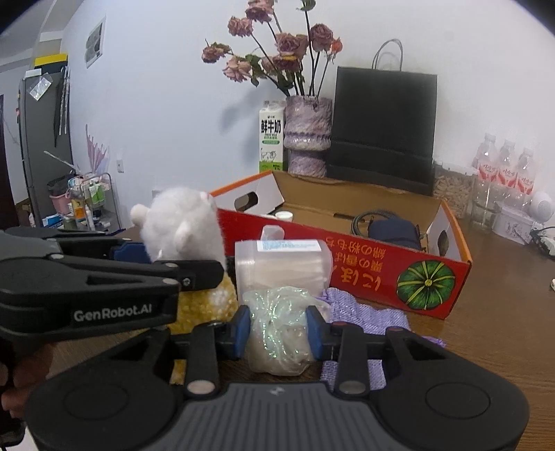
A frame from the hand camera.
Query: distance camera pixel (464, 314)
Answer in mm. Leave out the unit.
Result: 233
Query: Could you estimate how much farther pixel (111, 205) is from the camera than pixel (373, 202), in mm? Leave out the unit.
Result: 1144
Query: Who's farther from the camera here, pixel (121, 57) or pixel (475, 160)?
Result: pixel (121, 57)
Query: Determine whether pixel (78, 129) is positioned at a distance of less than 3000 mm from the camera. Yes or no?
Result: Yes
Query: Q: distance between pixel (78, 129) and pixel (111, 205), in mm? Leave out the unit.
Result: 917
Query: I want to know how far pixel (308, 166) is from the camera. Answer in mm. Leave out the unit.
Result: 663
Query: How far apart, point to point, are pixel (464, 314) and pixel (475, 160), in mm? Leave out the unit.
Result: 488
